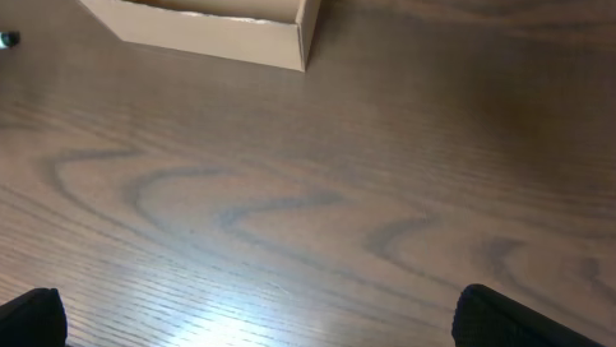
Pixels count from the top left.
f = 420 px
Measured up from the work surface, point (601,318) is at 0.0 centimetres.
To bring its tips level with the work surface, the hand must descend 28.6 centimetres.
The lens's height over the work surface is 38.4 centimetres.
